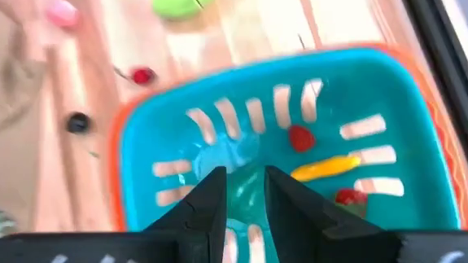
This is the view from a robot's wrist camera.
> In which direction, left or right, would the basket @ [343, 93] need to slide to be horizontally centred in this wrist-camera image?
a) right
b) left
b
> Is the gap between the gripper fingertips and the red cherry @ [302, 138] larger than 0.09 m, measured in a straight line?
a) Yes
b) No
a
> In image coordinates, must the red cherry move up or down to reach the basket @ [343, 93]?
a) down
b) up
b
